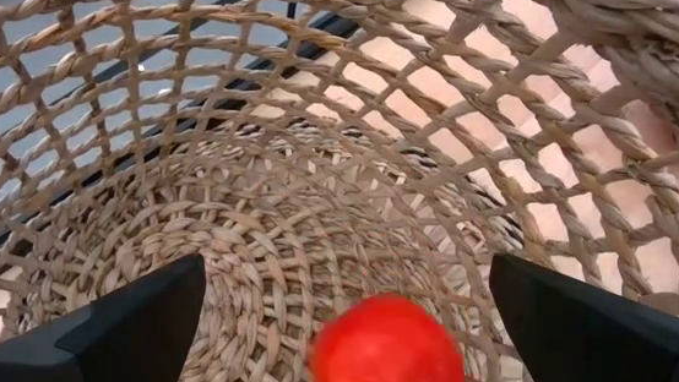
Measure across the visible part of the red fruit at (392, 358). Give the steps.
Real size ≈ 7.2 cm
Edge pixels: (311, 358), (462, 358)
Size in pixels = 462 - 311 = 151 px
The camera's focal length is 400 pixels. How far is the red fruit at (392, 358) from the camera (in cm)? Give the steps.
Depth = focal length * real size / size in pixels = 400 * 7.2 / 151 = 19.1 cm
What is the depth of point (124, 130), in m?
0.254
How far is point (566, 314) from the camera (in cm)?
7.8
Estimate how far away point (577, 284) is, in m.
0.083
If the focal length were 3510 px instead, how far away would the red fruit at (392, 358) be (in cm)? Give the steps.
Depth = focal length * real size / size in pixels = 3510 * 7.2 / 151 = 167.4 cm
